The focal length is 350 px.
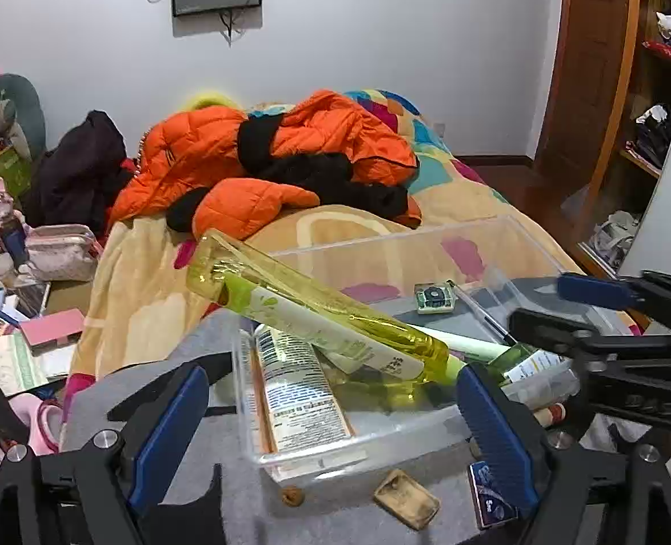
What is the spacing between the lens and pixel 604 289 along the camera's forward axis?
0.563 feet

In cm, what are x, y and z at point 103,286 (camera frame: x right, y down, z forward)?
(-45.3, 2.7, 58.0)

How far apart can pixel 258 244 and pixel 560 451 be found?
478mm

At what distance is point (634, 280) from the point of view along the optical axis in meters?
0.159

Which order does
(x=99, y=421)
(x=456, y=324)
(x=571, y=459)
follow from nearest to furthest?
(x=571, y=459) < (x=99, y=421) < (x=456, y=324)

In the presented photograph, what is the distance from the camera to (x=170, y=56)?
125.8 centimetres

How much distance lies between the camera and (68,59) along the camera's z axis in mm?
1039

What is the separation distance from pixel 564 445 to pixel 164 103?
1807 millimetres

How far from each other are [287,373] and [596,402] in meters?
0.188

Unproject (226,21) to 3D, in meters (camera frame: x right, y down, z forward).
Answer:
(-0.494, -1.139, 1.238)

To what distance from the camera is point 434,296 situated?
0.308 m

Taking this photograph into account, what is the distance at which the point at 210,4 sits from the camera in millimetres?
1111

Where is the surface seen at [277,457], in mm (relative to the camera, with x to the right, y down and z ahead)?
(-27, 86, 146)

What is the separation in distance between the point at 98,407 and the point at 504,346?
337 millimetres

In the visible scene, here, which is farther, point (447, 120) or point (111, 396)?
point (447, 120)

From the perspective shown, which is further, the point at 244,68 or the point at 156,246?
the point at 244,68

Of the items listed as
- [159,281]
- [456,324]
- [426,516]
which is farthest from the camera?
[159,281]

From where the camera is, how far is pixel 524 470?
0.062 m

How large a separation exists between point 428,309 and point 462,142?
6.951ft

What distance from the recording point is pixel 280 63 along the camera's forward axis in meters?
1.461

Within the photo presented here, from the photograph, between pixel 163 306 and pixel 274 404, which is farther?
pixel 163 306

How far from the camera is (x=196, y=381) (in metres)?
0.101

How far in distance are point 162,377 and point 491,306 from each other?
0.304m
